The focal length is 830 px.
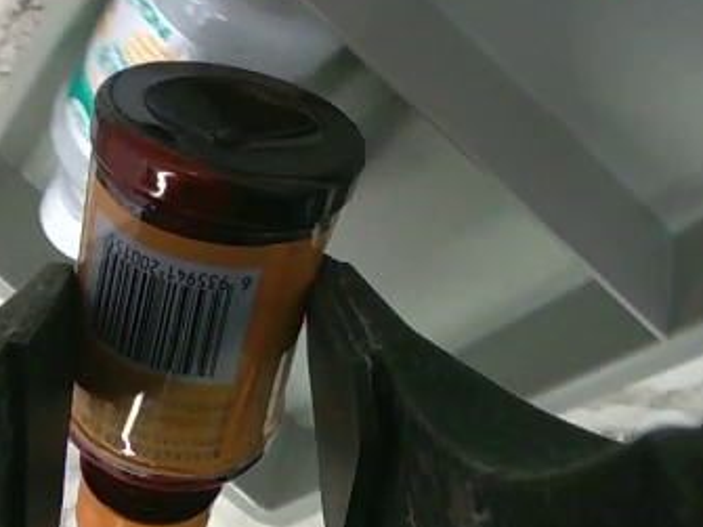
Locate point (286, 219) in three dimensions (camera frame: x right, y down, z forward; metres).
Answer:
(-0.010, -0.006, 0.121)

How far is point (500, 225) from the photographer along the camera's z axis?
0.685 feet

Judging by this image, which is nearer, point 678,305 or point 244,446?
point 244,446

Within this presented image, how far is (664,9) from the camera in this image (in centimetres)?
16.5

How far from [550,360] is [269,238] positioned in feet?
0.327

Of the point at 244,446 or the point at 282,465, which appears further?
the point at 282,465

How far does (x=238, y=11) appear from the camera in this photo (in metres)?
0.145

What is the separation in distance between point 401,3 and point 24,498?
0.119 m

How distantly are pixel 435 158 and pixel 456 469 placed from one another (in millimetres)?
145

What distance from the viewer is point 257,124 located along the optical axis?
130mm

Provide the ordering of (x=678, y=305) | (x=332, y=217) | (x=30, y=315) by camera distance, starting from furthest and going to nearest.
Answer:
(x=678, y=305) → (x=332, y=217) → (x=30, y=315)

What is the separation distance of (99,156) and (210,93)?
24 millimetres

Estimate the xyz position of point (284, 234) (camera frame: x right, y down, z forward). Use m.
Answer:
(-0.010, -0.004, 0.122)

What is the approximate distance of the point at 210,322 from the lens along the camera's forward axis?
0.126 metres

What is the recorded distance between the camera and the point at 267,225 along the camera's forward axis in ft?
0.392

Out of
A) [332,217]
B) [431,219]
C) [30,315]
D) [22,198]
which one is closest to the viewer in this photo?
[30,315]

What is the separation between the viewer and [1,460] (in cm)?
9.0

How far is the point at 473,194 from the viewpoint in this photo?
0.675 ft

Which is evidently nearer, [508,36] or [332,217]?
[332,217]

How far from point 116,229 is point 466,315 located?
0.129 metres

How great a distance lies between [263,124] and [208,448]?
2.16 inches

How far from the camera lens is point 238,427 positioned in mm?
142

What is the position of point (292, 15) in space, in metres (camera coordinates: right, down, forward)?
(-0.011, -0.046, 0.151)
